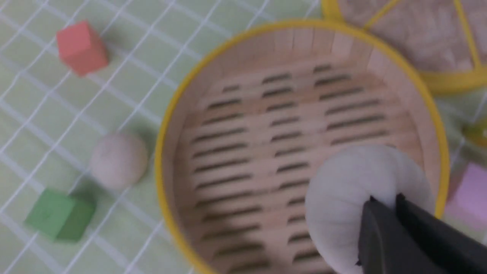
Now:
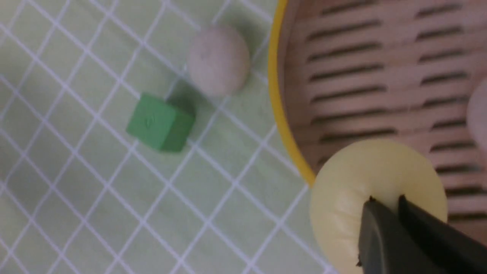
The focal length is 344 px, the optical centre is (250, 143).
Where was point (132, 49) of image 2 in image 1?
[44, 152]
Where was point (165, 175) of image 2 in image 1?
[62, 265]
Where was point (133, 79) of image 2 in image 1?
[41, 177]
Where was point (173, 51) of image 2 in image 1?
[81, 152]
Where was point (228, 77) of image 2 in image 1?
[125, 172]
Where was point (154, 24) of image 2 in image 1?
[66, 130]
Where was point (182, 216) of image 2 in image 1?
out of view
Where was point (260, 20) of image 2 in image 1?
[157, 128]
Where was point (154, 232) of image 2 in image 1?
out of view
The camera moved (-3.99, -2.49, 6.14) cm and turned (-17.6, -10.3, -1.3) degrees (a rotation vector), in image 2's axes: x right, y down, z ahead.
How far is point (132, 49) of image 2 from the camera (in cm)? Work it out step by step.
Match in image 1: (44, 152)
Lens distortion: small
Corrected for the turn = (44, 152) rotated by (17.6, 10.3, 1.3) degrees = (116, 43)
Disparity in x = 116 - 132 = -16 px
Pixels from centre = 116 - 250 = -134 px
Depth = (focal length · move right - pixels from centre · move ahead) / disparity = (344 · (-3.99) - (-134) · 6.14) / (-16) = (-1372.56 - (-822.76)) / (-16) = -549.8 / (-16) = 34.4 cm
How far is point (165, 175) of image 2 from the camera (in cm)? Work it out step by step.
Match in image 1: (62, 265)
Lens distortion: small
Corrected for the turn = (62, 265) rotated by (17.6, 10.3, 1.3) degrees = (142, 147)
Disparity in y = 147 - 175 = -28 px
Pixels from centre = 147 - 143 = 4 px
Depth = (focal length · move down - pixels from centre · move ahead) / disparity = (344 · (-2.49) - 4 · 6.14) / (-28) = (-856.56 - 24.56) / (-28) = -881.12 / (-28) = 31.5 cm
